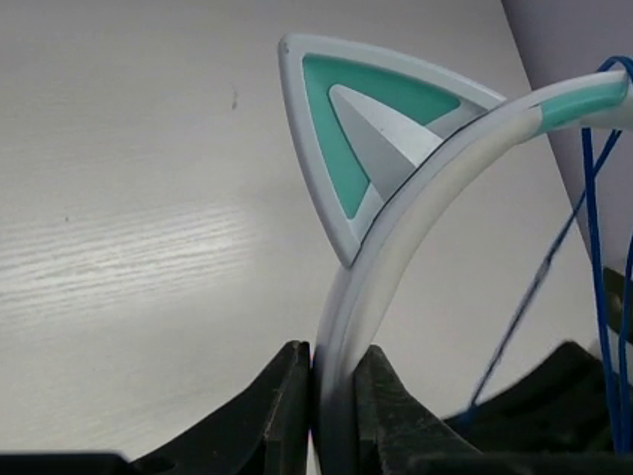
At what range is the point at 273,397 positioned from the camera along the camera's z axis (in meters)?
0.103

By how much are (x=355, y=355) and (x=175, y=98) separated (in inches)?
16.74

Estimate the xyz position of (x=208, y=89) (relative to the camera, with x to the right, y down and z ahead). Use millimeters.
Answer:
(-92, -127, 525)

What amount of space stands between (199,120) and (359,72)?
402 mm

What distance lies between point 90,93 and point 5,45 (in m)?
0.062

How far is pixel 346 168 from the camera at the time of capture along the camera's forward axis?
127mm

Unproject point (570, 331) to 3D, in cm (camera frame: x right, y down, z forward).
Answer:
(31.4, 11.6, 69.5)

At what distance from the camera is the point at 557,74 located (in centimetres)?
77.3

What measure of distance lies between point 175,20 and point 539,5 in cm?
50.3

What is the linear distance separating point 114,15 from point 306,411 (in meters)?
0.461

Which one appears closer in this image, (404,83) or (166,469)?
(166,469)

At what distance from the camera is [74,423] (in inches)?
15.31

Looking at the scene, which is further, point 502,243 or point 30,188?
point 502,243

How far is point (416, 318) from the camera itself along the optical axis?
0.569 meters

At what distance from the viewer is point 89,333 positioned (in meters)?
0.412

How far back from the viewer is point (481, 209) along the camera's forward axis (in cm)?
66.9

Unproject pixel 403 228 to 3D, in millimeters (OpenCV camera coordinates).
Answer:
(19, -2, 125)

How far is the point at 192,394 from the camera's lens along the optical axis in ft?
1.424

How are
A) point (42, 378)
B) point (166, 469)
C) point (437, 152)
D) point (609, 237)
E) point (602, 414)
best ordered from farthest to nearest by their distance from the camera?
point (609, 237) → point (42, 378) → point (602, 414) → point (437, 152) → point (166, 469)

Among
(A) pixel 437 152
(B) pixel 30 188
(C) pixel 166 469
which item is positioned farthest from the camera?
(B) pixel 30 188

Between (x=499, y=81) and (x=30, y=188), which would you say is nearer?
(x=30, y=188)

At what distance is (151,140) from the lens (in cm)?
48.2
